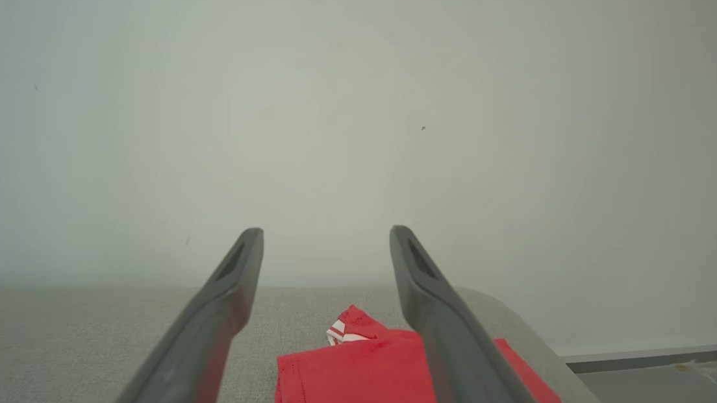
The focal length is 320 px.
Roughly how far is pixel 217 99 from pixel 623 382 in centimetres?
102.8

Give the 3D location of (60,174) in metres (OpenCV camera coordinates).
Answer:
(-0.468, -0.044, 0.466)

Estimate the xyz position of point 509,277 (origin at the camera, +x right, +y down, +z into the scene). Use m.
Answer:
(0.286, 0.144, 0.608)

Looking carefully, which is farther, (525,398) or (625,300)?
(625,300)

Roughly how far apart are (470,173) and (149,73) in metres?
0.51

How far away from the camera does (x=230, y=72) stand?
1.518 feet

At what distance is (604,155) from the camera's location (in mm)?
567

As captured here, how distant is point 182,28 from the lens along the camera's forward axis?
1.449 feet

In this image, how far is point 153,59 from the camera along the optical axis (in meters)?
0.45

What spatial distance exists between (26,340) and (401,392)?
0.36 meters

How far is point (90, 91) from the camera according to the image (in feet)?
1.46

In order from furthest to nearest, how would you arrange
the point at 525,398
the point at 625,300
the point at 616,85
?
the point at 625,300, the point at 616,85, the point at 525,398

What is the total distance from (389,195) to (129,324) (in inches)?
15.69

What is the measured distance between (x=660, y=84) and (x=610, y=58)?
0.356 ft

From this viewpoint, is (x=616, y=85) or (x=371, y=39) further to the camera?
(x=616, y=85)

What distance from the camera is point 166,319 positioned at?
12.69 inches

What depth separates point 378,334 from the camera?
304 mm

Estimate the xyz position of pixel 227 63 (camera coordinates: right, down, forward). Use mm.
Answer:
(-187, -197, 459)

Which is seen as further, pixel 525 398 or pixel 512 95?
pixel 512 95

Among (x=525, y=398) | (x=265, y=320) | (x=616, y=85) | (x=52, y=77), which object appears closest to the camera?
(x=525, y=398)

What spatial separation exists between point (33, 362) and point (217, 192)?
31.0 centimetres

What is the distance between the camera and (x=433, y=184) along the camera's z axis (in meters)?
0.54

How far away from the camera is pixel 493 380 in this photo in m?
0.06
